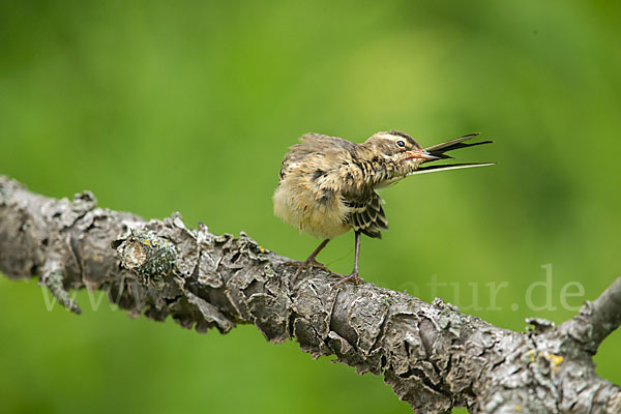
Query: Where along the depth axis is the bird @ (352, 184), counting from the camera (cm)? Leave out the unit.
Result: 39.8
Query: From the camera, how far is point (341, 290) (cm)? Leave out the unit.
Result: 38.0
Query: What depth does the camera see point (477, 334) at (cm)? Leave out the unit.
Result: 33.8
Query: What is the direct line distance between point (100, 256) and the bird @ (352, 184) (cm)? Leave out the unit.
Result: 13.4
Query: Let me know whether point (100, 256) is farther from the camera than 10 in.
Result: Yes
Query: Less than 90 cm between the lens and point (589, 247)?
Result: Yes
